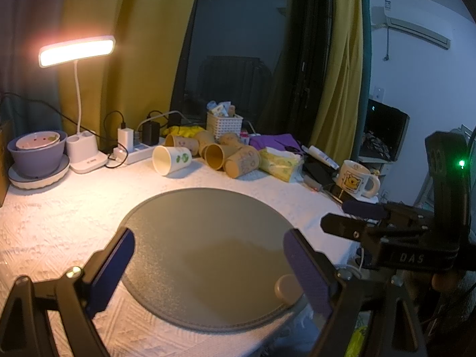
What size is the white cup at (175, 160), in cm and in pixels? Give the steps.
Actual size: about 10.1 cm
Edge pixels: (152, 160), (192, 160)
Size in pixels = 192 - 152 = 40 px
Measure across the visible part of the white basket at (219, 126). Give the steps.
Actual size: about 11.7 cm
Edge pixels: (206, 126), (241, 128)
Size in pixels = sqrt((241 - 206)^2 + (128 - 126)^2) = 35 px
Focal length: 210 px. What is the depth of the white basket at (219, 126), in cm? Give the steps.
Depth = focal length * actual size / size in pixels = 210 * 11.7 / 35 = 70.2 cm
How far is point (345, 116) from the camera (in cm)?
99.9
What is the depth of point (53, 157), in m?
0.36
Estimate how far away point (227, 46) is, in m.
0.73
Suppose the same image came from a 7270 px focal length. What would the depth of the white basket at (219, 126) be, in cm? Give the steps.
Depth = focal length * actual size / size in pixels = 7270 * 11.7 / 35 = 2430.3 cm
